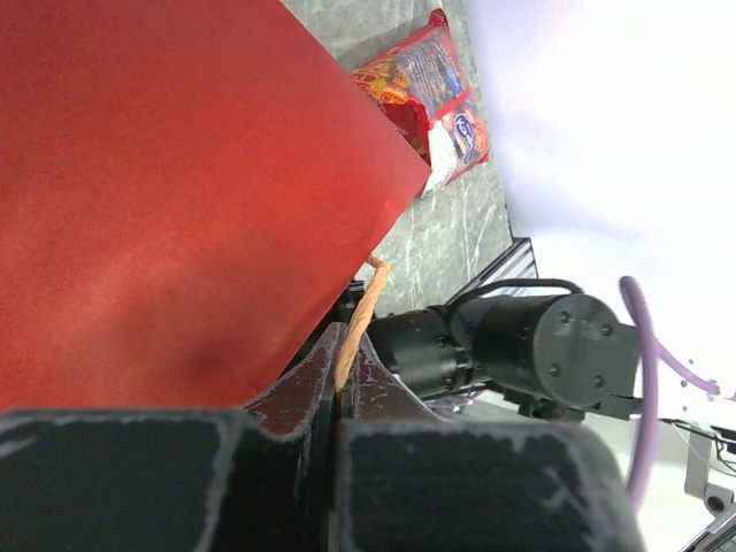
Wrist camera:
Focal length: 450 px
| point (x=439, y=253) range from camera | 26.0 in |
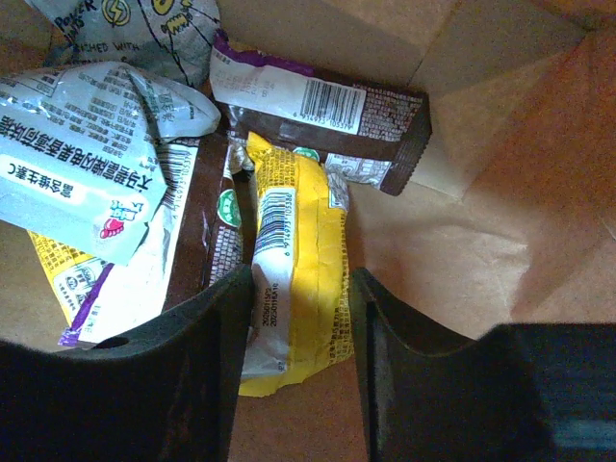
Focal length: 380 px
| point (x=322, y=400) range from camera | 6.1 in |
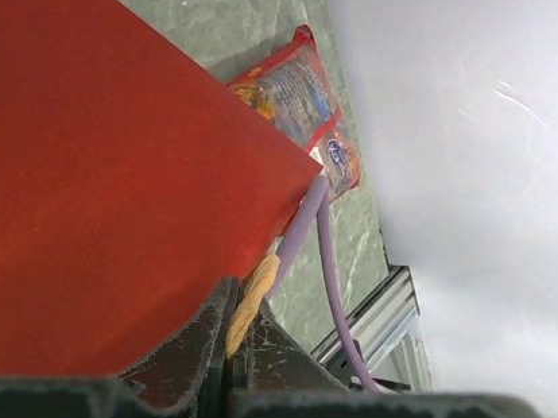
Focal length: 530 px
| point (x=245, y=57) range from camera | 23.7 in |
